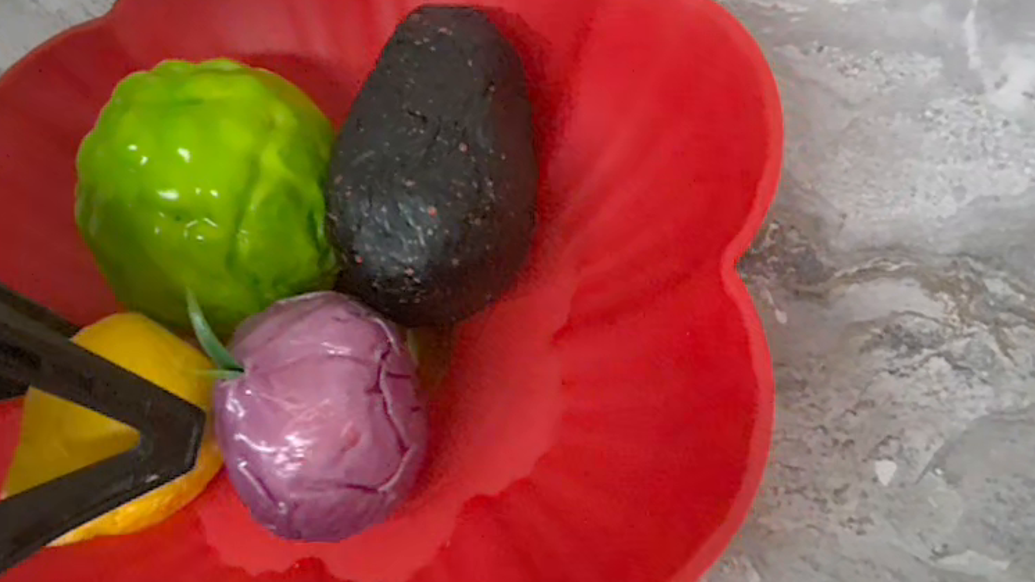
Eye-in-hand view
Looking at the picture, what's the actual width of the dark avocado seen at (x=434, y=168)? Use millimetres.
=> About 53 mm, judging by the image.
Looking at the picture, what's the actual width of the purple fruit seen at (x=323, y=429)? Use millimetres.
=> About 49 mm, judging by the image.
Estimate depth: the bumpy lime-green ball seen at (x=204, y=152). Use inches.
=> It's 9.2 in away.
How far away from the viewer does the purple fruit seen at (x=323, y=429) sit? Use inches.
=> 8.6 in or so.
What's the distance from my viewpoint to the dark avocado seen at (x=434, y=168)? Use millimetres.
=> Depth: 230 mm.
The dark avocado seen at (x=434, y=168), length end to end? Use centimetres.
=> It's 8.4 cm long.
